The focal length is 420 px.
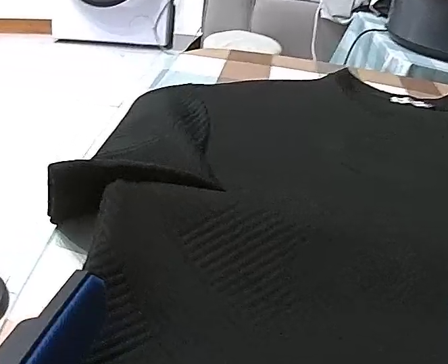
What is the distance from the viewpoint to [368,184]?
15.27 inches

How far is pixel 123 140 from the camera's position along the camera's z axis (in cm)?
42.0

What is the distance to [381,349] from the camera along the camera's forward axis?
244 mm

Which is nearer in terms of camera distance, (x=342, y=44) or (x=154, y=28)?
(x=342, y=44)

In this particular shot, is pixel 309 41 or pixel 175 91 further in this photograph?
pixel 309 41

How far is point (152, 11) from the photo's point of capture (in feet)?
7.341

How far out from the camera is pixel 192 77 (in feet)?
1.951

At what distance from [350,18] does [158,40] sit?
1168 mm

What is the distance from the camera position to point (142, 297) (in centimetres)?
25.7

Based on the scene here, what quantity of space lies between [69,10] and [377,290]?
8.388 feet

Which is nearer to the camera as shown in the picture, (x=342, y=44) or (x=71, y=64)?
(x=342, y=44)

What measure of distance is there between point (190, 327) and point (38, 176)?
123.6 cm

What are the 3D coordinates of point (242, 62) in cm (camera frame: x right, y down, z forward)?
(2.8, -19.4, 66.6)

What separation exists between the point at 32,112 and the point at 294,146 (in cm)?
155.3

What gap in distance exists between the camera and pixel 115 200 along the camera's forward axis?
303mm

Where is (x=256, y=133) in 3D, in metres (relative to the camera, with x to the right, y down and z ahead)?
(0.036, -0.053, 0.463)

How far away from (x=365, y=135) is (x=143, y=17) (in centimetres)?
210.3

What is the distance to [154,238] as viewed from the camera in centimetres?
28.9

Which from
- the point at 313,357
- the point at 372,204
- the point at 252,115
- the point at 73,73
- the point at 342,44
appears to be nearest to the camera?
the point at 313,357

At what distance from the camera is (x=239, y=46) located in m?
1.592

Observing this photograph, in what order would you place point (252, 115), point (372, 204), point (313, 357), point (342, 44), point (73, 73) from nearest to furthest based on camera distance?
point (313, 357)
point (372, 204)
point (252, 115)
point (342, 44)
point (73, 73)

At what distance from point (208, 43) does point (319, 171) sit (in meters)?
1.335

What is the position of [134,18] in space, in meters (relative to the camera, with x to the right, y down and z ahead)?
(-0.537, -0.937, 2.279)
